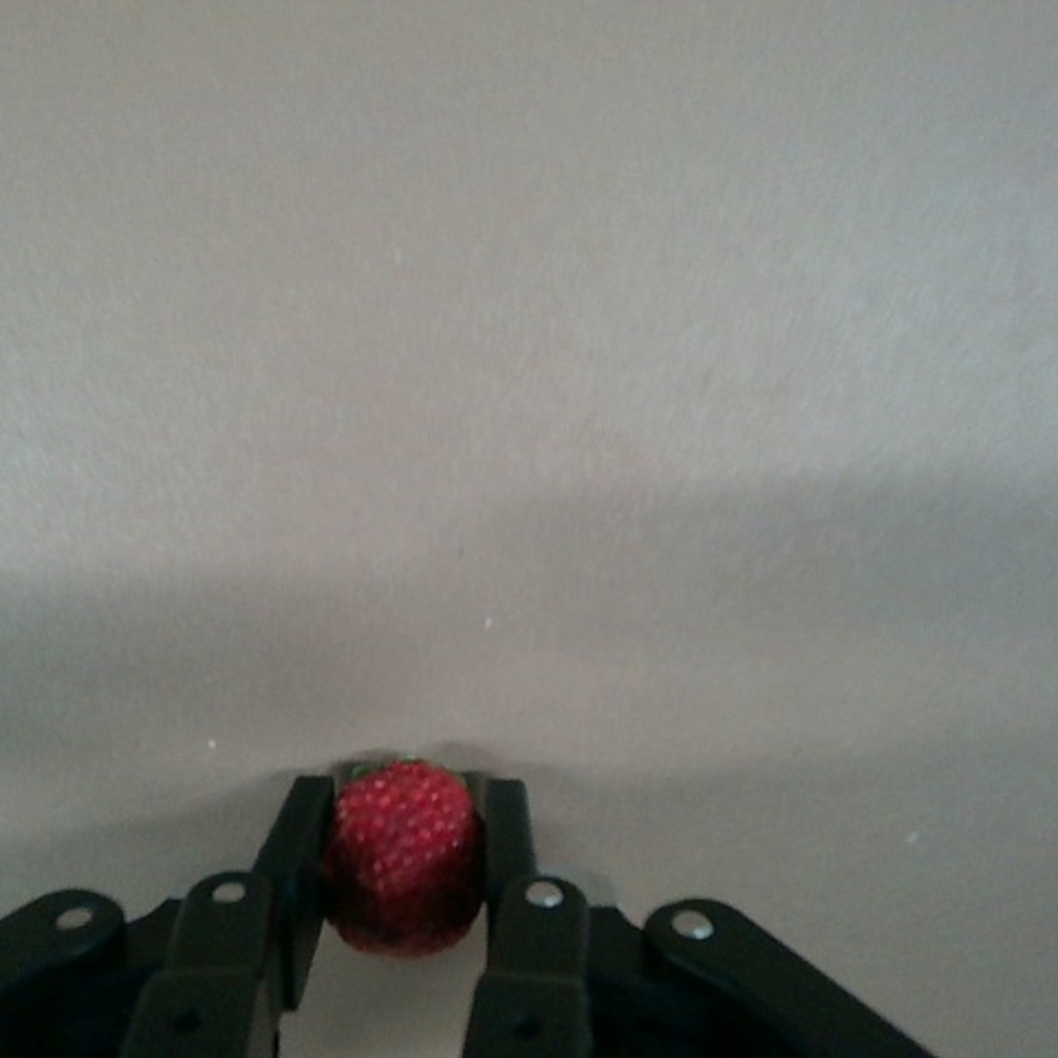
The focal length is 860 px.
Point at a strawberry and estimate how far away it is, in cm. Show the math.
Position in the image: (402, 854)
Edge pixels: (403, 761), (403, 955)
Apparent size = 955 - 761 = 194 px
Real size: about 3.1 cm
Distance from the camera = focal length * real size / apparent size = 860 * 3.1 / 194 = 13.7 cm
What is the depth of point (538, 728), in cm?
16.3
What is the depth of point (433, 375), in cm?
16.0
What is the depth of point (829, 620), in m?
0.16
